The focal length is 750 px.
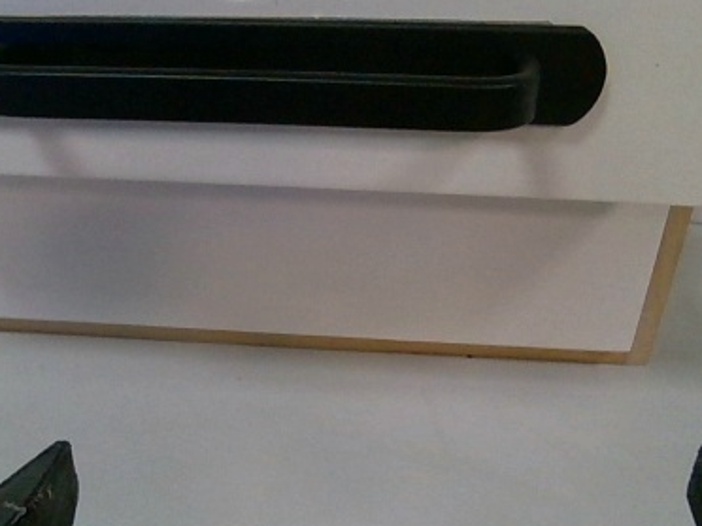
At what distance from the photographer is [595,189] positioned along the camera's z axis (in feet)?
0.806

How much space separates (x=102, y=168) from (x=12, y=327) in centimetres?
15.0

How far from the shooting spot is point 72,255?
35.3cm

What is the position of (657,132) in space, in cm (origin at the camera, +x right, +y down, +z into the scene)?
(9.3, -3.9, 23.5)

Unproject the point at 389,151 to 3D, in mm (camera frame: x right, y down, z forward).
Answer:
(12, -36, 249)

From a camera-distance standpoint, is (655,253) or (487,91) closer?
(487,91)

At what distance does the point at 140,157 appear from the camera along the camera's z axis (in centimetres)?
26.2

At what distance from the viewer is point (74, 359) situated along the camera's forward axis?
0.354 metres

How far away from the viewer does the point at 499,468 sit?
300mm

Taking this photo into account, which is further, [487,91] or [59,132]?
[59,132]

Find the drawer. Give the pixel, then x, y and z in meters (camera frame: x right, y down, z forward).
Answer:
[268, 134], at (-0.027, -0.042, 0.250)

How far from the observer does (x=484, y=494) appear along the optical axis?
0.287 meters

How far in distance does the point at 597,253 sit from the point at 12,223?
26.9 cm

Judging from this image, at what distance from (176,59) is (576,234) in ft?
0.637

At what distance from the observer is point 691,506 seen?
103mm

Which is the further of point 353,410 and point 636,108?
point 353,410

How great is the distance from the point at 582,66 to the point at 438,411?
0.164 meters

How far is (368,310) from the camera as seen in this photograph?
359 millimetres
